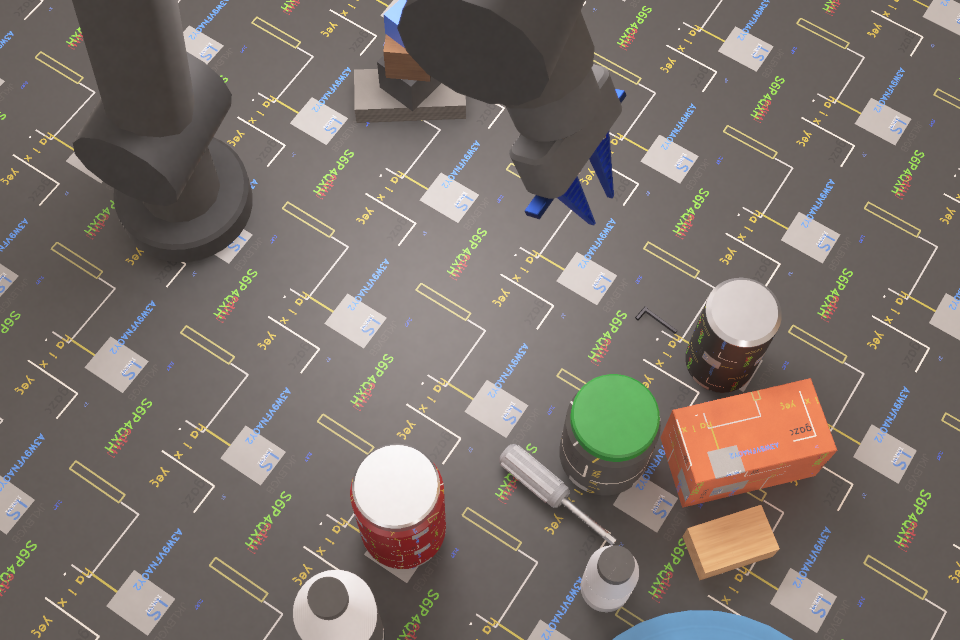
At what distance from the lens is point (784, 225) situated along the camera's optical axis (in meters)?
1.29

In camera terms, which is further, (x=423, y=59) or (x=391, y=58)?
(x=391, y=58)

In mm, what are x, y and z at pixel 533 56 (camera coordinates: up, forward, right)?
(157, 770, 32)

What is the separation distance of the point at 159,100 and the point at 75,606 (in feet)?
1.47

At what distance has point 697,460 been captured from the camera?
3.652 ft

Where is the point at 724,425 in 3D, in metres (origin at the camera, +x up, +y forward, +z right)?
(-0.092, 1.126, 0.213)

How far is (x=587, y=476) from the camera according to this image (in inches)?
44.77

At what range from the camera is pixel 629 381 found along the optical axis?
110.6cm

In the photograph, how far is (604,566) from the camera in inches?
41.73

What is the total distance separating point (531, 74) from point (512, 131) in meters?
0.55

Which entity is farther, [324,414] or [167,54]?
[324,414]

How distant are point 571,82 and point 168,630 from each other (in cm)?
61.2

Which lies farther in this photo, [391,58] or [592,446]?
[391,58]

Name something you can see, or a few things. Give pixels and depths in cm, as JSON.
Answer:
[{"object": "bottle", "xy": [337, 609], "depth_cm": 95.6}, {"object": "jar", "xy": [399, 505], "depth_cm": 103.1}]

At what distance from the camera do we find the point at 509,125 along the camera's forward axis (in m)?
1.34

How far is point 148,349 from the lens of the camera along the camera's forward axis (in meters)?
1.23

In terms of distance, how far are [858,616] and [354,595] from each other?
18.00 inches

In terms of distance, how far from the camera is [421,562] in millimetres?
1140
